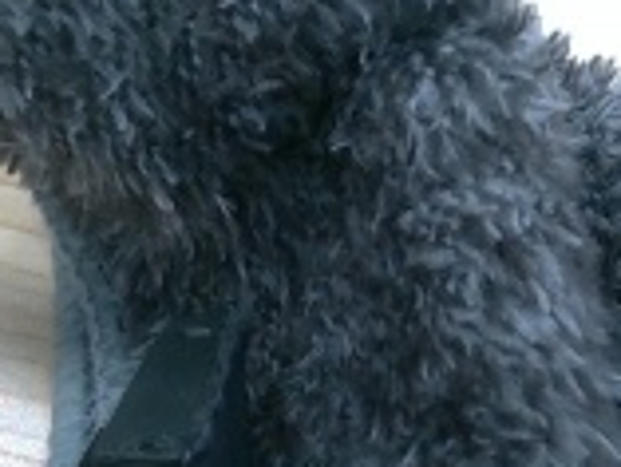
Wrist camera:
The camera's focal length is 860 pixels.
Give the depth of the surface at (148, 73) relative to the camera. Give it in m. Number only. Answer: 0.10
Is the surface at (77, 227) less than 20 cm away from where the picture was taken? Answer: yes
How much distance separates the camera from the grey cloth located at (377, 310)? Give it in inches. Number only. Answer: 3
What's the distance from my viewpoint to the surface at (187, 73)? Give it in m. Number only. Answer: 0.10
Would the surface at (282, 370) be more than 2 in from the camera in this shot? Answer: yes
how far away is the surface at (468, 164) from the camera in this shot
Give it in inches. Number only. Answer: 3
